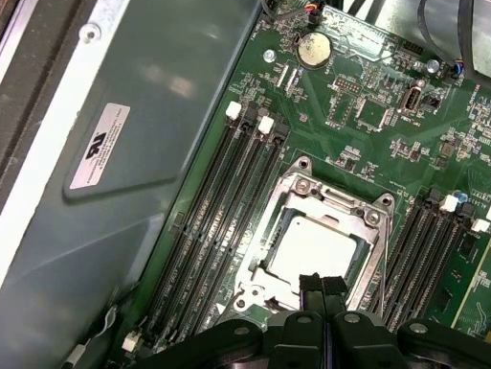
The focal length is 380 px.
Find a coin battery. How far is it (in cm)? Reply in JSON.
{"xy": [313, 49], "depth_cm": 22.9}
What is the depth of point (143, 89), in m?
0.137
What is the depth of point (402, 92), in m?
0.233
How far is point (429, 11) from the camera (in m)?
0.248
